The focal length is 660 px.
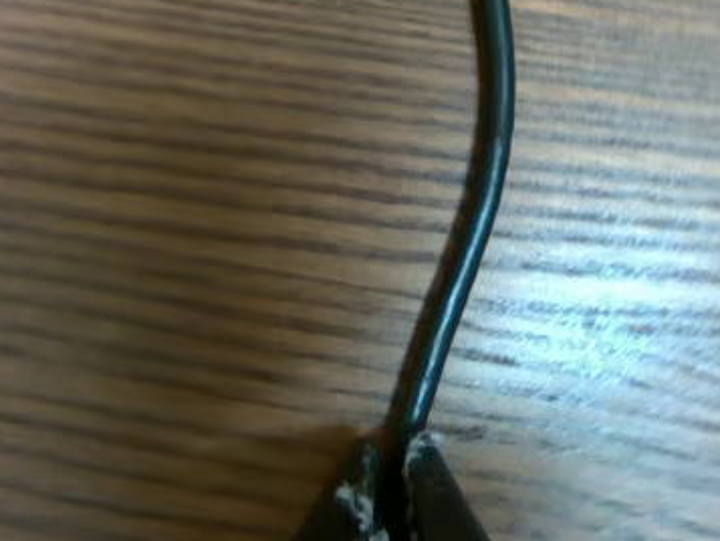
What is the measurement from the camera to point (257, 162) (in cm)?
10.5

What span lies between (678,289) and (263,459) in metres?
0.071

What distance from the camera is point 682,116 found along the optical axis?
102 millimetres

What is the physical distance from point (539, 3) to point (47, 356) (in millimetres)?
97

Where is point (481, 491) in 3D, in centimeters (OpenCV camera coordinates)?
(1.9, 3.4, 10.3)

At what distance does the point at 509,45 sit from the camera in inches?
4.00

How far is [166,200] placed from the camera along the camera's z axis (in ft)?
0.348

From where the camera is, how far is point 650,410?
0.102m

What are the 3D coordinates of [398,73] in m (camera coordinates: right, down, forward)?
(0.006, -0.032, 0.105)

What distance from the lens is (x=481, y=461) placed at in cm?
10.3

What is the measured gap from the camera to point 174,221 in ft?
0.347

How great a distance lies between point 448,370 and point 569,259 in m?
0.026

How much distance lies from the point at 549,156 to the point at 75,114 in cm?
7.7

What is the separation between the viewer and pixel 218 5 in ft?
0.349

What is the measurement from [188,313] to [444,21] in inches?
2.46

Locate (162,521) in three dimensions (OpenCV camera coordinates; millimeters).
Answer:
(-30, 39, 105)

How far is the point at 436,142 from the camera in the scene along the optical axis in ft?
0.342

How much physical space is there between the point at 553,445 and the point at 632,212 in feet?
0.128
